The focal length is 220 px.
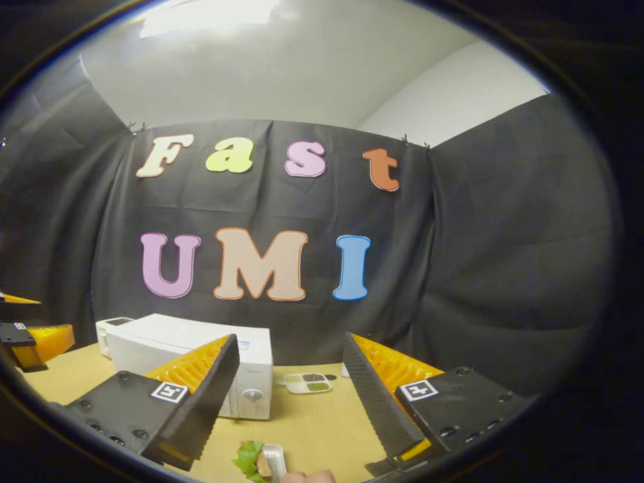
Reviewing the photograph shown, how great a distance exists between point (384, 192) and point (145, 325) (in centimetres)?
113.9

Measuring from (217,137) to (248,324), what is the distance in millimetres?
999

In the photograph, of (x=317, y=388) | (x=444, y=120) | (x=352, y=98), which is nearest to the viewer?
(x=317, y=388)

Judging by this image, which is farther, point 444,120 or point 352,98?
point 352,98

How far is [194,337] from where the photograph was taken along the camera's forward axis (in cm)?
43.3

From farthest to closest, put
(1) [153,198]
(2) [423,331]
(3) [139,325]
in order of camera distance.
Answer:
1. (2) [423,331]
2. (1) [153,198]
3. (3) [139,325]

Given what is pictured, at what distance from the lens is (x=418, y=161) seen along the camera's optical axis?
110.2 centimetres

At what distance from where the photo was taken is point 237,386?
1.130 feet

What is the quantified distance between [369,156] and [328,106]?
141.8 centimetres

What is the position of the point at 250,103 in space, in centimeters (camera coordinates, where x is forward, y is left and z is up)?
(165.9, 65.4, 159.4)

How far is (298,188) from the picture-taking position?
911 millimetres

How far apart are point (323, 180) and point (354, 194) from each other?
0.530 ft

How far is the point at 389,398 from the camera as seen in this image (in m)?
0.067

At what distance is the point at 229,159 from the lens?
861 mm

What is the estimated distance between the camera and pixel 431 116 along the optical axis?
3.905 ft

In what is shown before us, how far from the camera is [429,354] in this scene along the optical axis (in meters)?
0.813

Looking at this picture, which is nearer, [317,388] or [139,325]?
[139,325]

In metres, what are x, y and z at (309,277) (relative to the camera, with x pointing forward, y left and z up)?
(0.853, 0.048, -0.164)

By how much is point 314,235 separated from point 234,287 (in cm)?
40.0

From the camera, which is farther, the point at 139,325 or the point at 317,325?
the point at 317,325

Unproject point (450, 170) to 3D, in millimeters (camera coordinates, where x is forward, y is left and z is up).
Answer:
(949, -705, 425)

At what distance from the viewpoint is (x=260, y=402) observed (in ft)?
1.140

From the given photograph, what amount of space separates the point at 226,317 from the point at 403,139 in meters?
1.432
